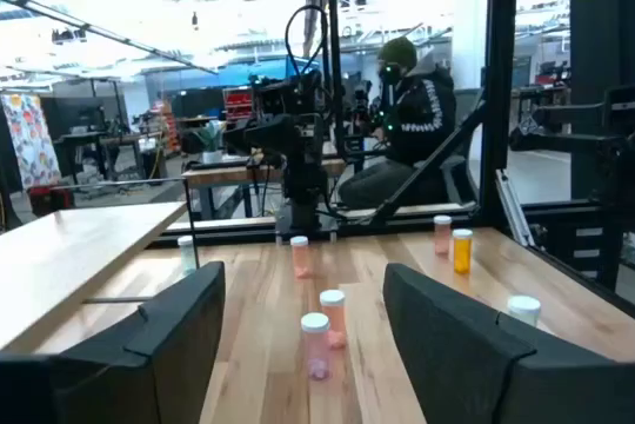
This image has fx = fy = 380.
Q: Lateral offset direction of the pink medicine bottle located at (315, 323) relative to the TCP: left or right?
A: Right, I think.
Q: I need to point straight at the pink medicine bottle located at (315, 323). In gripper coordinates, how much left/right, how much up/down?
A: Go 2.5 cm right and 16.3 cm down.
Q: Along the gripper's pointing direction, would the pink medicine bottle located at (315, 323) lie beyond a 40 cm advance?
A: nope
